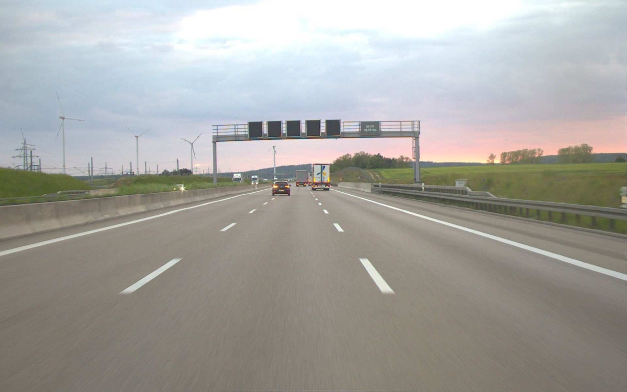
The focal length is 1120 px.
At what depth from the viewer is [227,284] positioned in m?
16.1

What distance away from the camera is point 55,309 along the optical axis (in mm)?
12826

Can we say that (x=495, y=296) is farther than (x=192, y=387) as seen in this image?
Yes

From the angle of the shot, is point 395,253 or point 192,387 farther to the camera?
point 395,253

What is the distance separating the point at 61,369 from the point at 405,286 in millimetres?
7835

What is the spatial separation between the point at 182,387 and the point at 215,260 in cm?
1259

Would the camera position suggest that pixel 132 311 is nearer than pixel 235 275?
Yes

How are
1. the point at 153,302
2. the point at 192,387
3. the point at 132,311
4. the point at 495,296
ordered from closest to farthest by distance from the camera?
the point at 192,387 → the point at 132,311 → the point at 153,302 → the point at 495,296

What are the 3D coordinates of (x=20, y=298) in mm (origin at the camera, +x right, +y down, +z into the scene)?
(-3605, 1310, 13845)

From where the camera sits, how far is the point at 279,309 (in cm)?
1298

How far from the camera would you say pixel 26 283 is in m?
15.9

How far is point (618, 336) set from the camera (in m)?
10.9

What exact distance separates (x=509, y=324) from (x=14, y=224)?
711 inches

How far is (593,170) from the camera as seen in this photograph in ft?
163

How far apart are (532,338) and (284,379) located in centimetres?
327

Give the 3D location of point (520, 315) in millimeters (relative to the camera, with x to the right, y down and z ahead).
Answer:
(2376, 1391, 12723)

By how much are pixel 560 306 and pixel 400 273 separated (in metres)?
4.66

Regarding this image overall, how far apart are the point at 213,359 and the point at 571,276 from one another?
9.65 m

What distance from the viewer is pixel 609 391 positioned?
817 cm

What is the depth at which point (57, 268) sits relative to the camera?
61.3 feet

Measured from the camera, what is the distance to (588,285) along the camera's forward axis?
16182mm

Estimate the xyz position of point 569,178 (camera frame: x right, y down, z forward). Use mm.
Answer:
(11808, -614, 51305)

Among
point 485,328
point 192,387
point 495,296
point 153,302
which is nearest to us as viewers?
point 192,387
